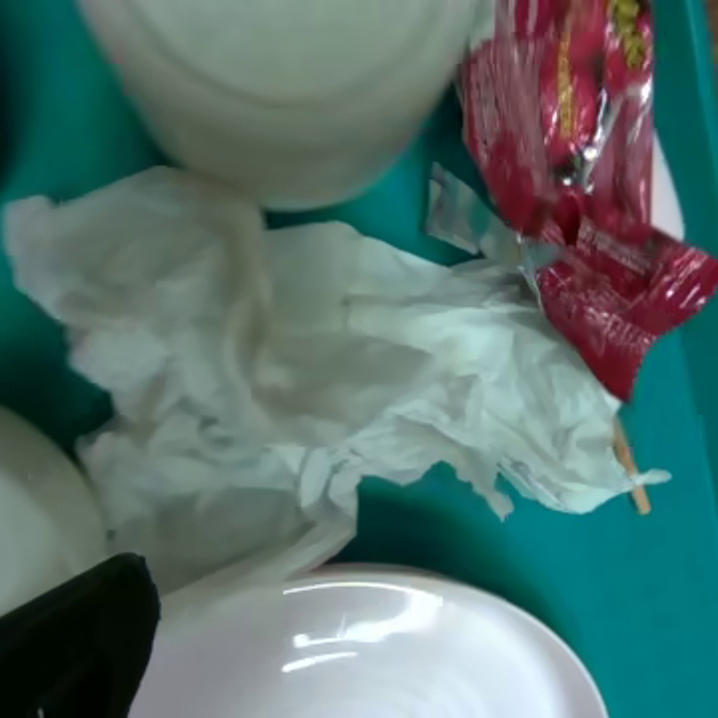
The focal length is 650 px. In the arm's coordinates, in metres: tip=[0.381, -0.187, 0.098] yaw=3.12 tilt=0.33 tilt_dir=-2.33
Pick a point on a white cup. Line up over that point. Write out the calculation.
White cup: pixel (284, 80)
Going straight down, the gripper lands at: (374, 427)
Offset right in the picture: about -0.019 m
Offset up in the picture: about 0.072 m
Picture right, in the arm's axes = (cos(yaw), sin(yaw)) = (cos(3.12), sin(3.12)) = (-1.000, 0.022)
Picture up, in the arm's axes = (-sin(yaw), cos(yaw)) = (-0.022, -1.000)
Move = offset right * picture right + offset up * picture up = -0.019 * (-1.000, 0.022) + 0.072 * (-0.022, -1.000) = (0.017, -0.072) m
New position = tip + move = (0.381, -0.187) + (0.017, -0.072) = (0.398, -0.259) m
Length of the move = sqrt(0.017^2 + (-0.072)^2) = 0.074 m
Lined up before moving (within 0.02 m)? 0.074 >= 0.02, so no
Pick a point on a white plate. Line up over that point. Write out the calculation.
White plate: pixel (383, 649)
Going straight down, the gripper lands at: (374, 427)
Offset right in the picture: about 0.005 m
Offset up in the picture: about -0.083 m
Picture right, in the arm's axes = (cos(yaw), sin(yaw)) = (cos(3.12), sin(3.12)) = (-1.000, 0.022)
Picture up, in the arm's axes = (-sin(yaw), cos(yaw)) = (-0.022, -1.000)
Move = offset right * picture right + offset up * picture up = 0.005 * (-1.000, 0.022) + (-0.083) * (-0.022, -1.000) = (-0.003, 0.083) m
New position = tip + move = (0.381, -0.187) + (-0.003, 0.083) = (0.378, -0.104) m
Length of the move = sqrt((-0.003)^2 + 0.083^2) = 0.083 m
Lined up before moving (within 0.02 m)? 0.083 >= 0.02, so no
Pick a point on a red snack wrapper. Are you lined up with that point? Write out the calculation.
Red snack wrapper: pixel (591, 200)
Going straight down, the gripper lands at: (374, 427)
Offset right in the picture: about 0.054 m
Offset up in the picture: about 0.058 m
Picture right, in the arm's axes = (cos(yaw), sin(yaw)) = (cos(3.12), sin(3.12)) = (-1.000, 0.022)
Picture up, in the arm's axes = (-sin(yaw), cos(yaw)) = (-0.022, -1.000)
Move = offset right * picture right + offset up * picture up = 0.054 * (-1.000, 0.022) + 0.058 * (-0.022, -1.000) = (-0.055, -0.057) m
New position = tip + move = (0.381, -0.187) + (-0.055, -0.057) = (0.326, -0.244) m
Length of the move = sqrt((-0.055)^2 + (-0.057)^2) = 0.079 m
Lined up (within 0.02 m)? 0.079 >= 0.02, so no
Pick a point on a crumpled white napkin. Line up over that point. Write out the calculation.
Crumpled white napkin: pixel (304, 359)
Going straight down, the gripper lands at: (374, 427)
Offset right in the picture: about -0.018 m
Offset up in the picture: about 0.025 m
Picture right, in the arm's axes = (cos(yaw), sin(yaw)) = (cos(3.12), sin(3.12)) = (-1.000, 0.022)
Picture up, in the arm's axes = (-sin(yaw), cos(yaw)) = (-0.022, -1.000)
Move = offset right * picture right + offset up * picture up = -0.018 * (-1.000, 0.022) + 0.025 * (-0.022, -1.000) = (0.017, -0.025) m
New position = tip + move = (0.381, -0.187) + (0.017, -0.025) = (0.398, -0.212) m
Length of the move = sqrt(0.017^2 + (-0.025)^2) = 0.030 m
Lined up before moving (within 0.02 m)? 0.030 >= 0.02, so no
